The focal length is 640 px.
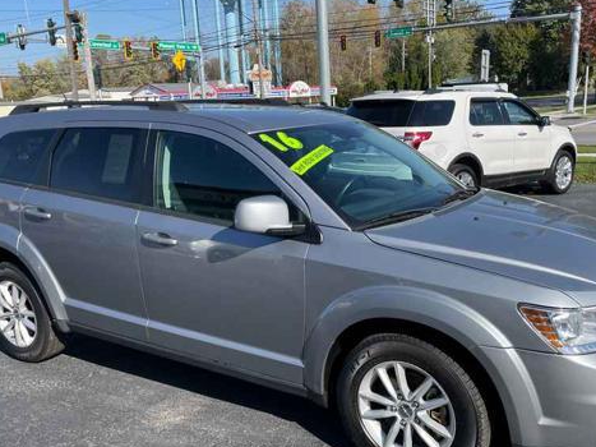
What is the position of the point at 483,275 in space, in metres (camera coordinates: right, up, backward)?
(0.79, -0.22, -2.69)

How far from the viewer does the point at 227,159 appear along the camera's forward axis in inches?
138

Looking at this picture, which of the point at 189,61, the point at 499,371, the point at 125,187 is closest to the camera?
the point at 499,371

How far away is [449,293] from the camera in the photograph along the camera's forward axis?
2.72 m

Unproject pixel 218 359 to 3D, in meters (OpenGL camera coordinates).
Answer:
(-0.44, -0.75, -3.53)

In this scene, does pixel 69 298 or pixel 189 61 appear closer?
pixel 69 298

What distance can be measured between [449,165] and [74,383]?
6.67 m

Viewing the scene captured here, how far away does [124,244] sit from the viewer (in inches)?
150

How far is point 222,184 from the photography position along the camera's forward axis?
351 cm

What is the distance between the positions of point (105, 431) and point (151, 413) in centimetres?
29

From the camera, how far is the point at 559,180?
11166 millimetres

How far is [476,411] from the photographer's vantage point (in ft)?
9.00

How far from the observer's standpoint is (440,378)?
279 cm

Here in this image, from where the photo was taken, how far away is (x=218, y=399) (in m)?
3.97

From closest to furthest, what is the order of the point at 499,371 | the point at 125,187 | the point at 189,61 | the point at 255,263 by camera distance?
the point at 499,371 < the point at 255,263 < the point at 125,187 < the point at 189,61

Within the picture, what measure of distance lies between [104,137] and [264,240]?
58.9 inches

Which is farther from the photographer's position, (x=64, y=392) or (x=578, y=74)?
(x=578, y=74)

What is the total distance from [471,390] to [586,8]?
5320 centimetres

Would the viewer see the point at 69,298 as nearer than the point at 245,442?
No

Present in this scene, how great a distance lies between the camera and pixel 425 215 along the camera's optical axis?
133 inches

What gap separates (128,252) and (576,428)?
2564 mm

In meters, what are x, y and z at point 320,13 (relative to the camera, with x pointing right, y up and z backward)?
(0.63, 5.66, -17.42)

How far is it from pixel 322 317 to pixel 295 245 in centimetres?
38
